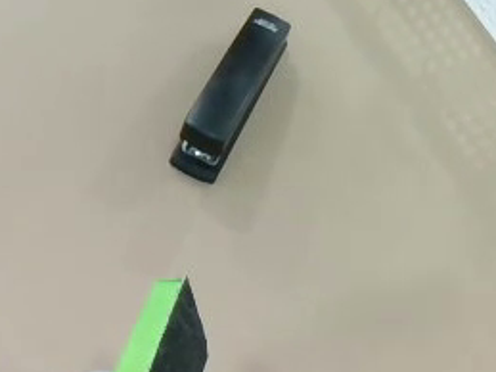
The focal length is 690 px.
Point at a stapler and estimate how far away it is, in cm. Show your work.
Position in the image: (234, 93)
Edge pixels: (188, 173), (272, 14)
Span in pixels = √((272 - 188)² + (173 - 14)²) = 180 px
Actual span ≈ 11.9 cm
Distance = focal length × actual span / span in pixels = 690 × 11.9 / 180 = 45.6 cm
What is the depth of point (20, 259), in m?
0.394
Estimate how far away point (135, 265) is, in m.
0.411
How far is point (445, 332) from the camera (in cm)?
43.8
